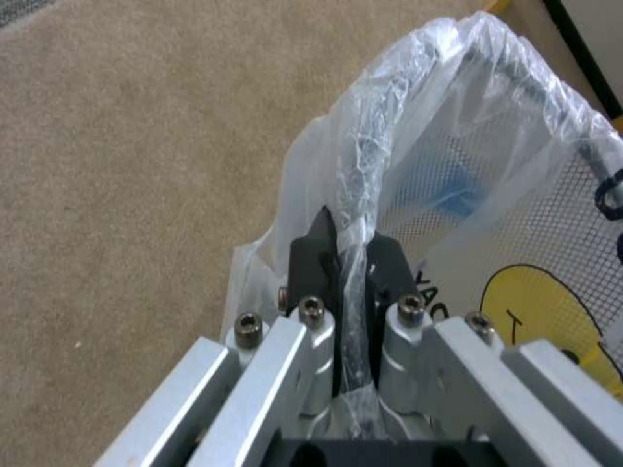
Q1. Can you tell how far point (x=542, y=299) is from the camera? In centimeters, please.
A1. Depth: 21.2 centimeters.

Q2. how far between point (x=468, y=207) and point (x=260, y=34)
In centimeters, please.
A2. Looks like 44.0 centimeters.

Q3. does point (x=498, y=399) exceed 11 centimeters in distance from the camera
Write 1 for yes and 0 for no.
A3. 0

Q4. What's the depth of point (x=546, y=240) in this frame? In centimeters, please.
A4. It's about 20.4 centimeters away.

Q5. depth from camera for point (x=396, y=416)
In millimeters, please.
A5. Estimated at 101 millimeters.

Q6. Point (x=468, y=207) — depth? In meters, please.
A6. Looks like 0.220 meters.

